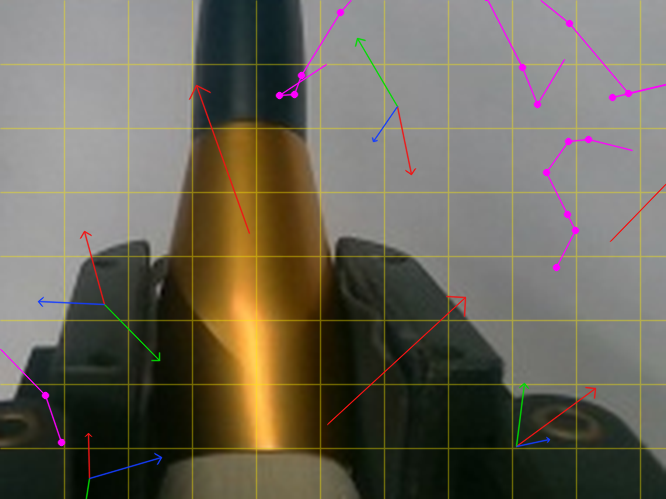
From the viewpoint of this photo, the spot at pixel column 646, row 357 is 16.2 cm away.
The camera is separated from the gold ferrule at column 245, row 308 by 9.1 cm.
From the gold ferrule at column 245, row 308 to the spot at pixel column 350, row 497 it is 2.4 cm.
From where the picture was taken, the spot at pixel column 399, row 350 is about 8.1 cm away.
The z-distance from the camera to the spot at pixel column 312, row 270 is 9.6 cm.
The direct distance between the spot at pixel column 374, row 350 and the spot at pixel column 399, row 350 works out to 0.5 cm.
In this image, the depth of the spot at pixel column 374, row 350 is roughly 8.5 cm.
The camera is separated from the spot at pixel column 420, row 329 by 8.1 cm.
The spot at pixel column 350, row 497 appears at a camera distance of 8.4 cm.
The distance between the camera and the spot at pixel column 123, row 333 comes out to 7.7 cm.
